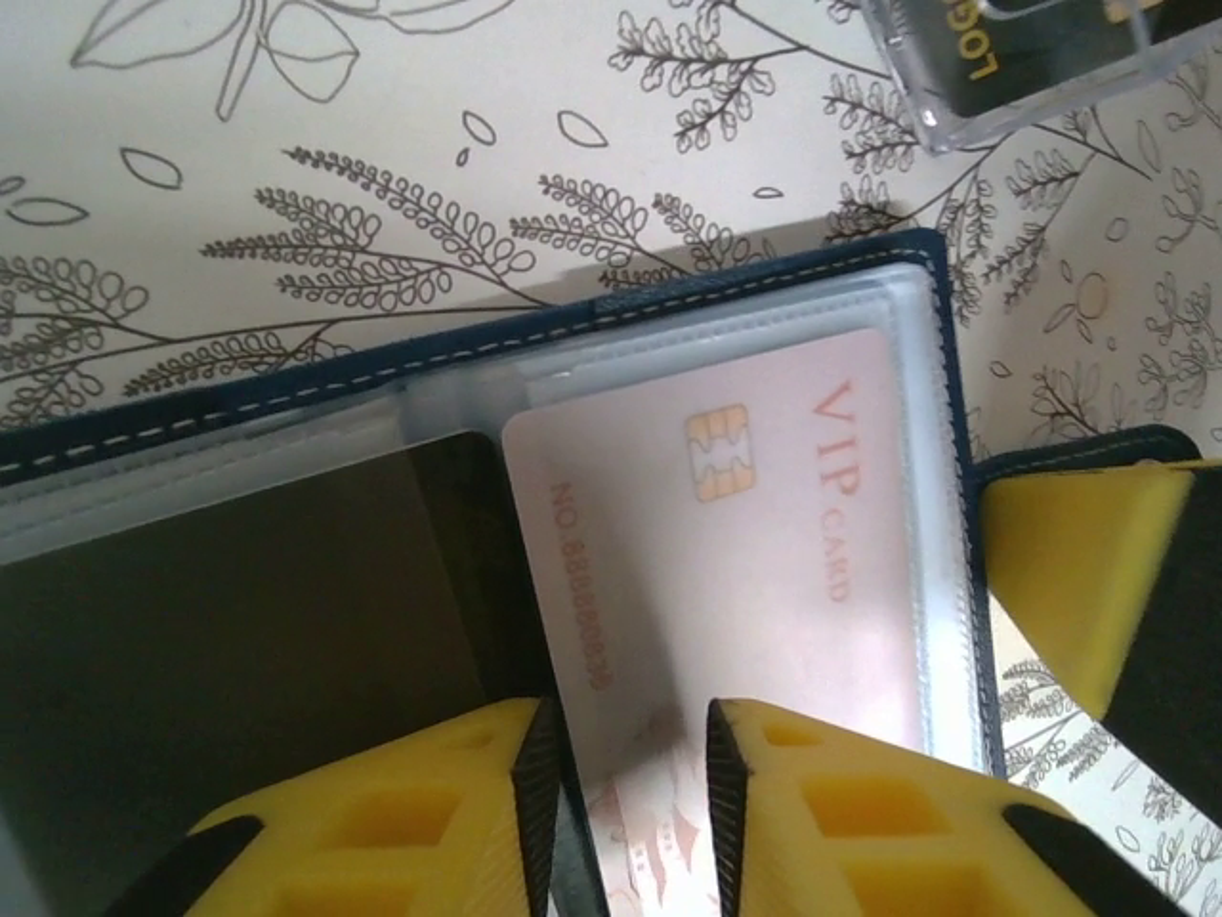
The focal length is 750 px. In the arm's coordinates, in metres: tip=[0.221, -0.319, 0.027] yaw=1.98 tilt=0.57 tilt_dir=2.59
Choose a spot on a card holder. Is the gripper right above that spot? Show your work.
Card holder: pixel (86, 478)
Spot straight below the gripper: (627, 728)
Error right in the image ≈ -0.055 m
Error up in the image ≈ 0.036 m
Image right, in the arm's axes = (cos(yaw), sin(yaw)) = (cos(1.98), sin(1.98)) = (-0.398, 0.917)
Image up, in the arm's axes = (-sin(yaw), cos(yaw)) = (-0.917, -0.398)
Move = error right × image right + error up × image up = -0.055 × (-0.398, 0.917) + 0.036 × (-0.917, -0.398) = (-0.011, -0.065) m
Target = tip + move = (0.221, -0.319) + (-0.011, -0.065) = (0.210, -0.384) m
Length of the move = √((-0.011)² + (-0.065)²) = 0.066 m
Lined up (within 0.02 m)? 0.066 ≥ 0.02, so no
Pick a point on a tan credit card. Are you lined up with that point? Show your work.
Tan credit card: pixel (711, 514)
Spot straight below the gripper: (627, 728)
Error right in the image ≈ 0.012 m
Error up in the image ≈ 0.027 m
Image right, in the arm's axes = (cos(yaw), sin(yaw)) = (cos(1.98), sin(1.98)) = (-0.398, 0.917)
Image up, in the arm's axes = (-sin(yaw), cos(yaw)) = (-0.917, -0.398)
Move = error right × image right + error up × image up = 0.012 × (-0.398, 0.917) + 0.027 × (-0.917, -0.398) = (-0.030, 0.000) m
Target = tip + move = (0.221, -0.319) + (-0.030, 0.000) = (0.191, -0.319) m
Length of the move = √((-0.030)² + 0.000²) = 0.030 m
Lined up (within 0.02 m)? 0.030 ≥ 0.02, so no
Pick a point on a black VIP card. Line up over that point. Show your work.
Black VIP card: pixel (197, 658)
Spot straight below the gripper: (627, 728)
Error right in the image ≈ -0.047 m
Error up in the image ≈ 0.016 m
Image right, in the arm's axes = (cos(yaw), sin(yaw)) = (cos(1.98), sin(1.98)) = (-0.398, 0.917)
Image up, in the arm's axes = (-sin(yaw), cos(yaw)) = (-0.917, -0.398)
Move = error right × image right + error up × image up = -0.047 × (-0.398, 0.917) + 0.016 × (-0.917, -0.398) = (0.004, -0.049) m
Target = tip + move = (0.221, -0.319) + (0.004, -0.049) = (0.225, -0.368) m
Length of the move = √(0.004² + (-0.049)²) = 0.049 m
Lined up before the move (within 0.02 m)? 0.049 ≥ 0.02, so no
